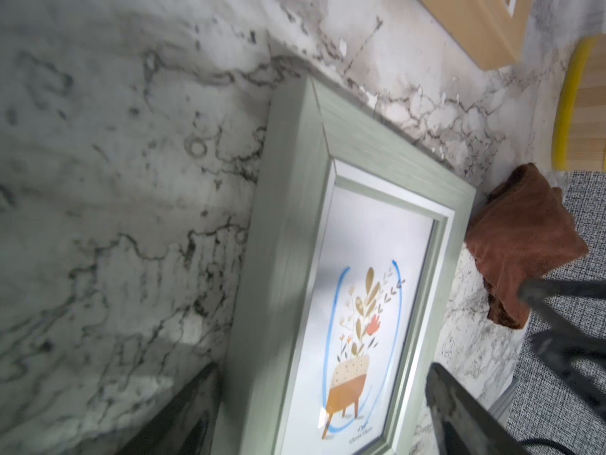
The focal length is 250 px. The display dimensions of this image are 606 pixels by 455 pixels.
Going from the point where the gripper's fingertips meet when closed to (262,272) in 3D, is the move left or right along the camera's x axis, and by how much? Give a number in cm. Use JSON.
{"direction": "left", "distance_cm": 1.8}

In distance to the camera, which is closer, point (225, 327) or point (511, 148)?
point (225, 327)

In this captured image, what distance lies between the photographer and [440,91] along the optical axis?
0.145 m

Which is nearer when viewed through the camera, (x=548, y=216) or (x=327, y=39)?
(x=327, y=39)

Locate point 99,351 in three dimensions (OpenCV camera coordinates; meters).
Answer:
(-0.057, 0.033, 0.074)

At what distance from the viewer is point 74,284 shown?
68mm

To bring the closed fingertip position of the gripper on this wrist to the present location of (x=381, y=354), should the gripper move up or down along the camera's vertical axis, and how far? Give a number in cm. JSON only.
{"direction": "down", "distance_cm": 2.0}

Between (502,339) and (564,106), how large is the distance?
315mm

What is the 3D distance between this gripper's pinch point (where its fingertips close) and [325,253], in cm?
4.3

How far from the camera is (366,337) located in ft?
0.448

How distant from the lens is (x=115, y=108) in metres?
0.066

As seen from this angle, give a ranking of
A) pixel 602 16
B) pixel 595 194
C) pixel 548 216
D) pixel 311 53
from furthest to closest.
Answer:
pixel 595 194
pixel 602 16
pixel 548 216
pixel 311 53

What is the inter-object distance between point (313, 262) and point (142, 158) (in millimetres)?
59

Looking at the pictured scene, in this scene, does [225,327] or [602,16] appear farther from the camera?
[602,16]

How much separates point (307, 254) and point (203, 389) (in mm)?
56

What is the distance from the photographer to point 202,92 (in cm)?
7.6

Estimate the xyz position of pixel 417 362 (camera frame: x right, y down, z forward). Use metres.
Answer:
(0.078, 0.086, 0.168)

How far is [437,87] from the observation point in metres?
0.141

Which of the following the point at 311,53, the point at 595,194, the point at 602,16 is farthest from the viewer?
the point at 595,194

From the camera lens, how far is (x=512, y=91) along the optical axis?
0.680 feet

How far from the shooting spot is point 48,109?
0.059 metres

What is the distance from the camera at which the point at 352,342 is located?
0.428 ft

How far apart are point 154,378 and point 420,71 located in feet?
0.556

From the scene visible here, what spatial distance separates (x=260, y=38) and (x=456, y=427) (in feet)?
0.408

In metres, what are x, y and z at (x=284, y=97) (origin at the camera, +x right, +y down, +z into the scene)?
(-0.006, -0.039, 0.083)

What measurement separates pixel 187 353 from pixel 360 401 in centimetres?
10.8

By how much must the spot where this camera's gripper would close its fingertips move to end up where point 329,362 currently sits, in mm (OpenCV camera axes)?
(8, 10, 27)
